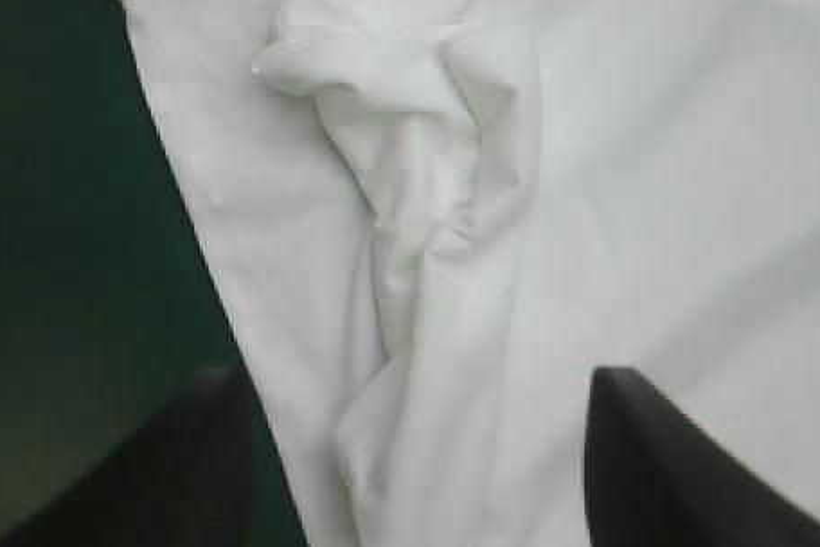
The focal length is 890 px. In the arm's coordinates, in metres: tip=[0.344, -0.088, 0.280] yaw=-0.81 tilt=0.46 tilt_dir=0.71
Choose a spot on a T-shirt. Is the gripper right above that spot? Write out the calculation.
T-shirt: at (425, 242)
Going straight down, the gripper lands at: (408, 346)
Error right in the image: about 0.007 m
Error up in the image: about 0.033 m
Image right, in the arm's axes = (cos(yaw), sin(yaw)) = (cos(-0.81), sin(-0.81)) = (0.689, -0.724)
Image up, in the arm's axes = (-sin(yaw), cos(yaw)) = (0.724, 0.689)
Move = error right * image right + error up * image up = 0.007 * (0.689, -0.724) + 0.033 * (0.724, 0.689) = (0.029, 0.018) m
Target = tip + move = (0.344, -0.088) + (0.029, 0.018) = (0.373, -0.070) m
Length of the move = sqrt(0.029^2 + 0.018^2) = 0.034 m
Lined up (within 0.02 m)? 0.034 >= 0.02, so no
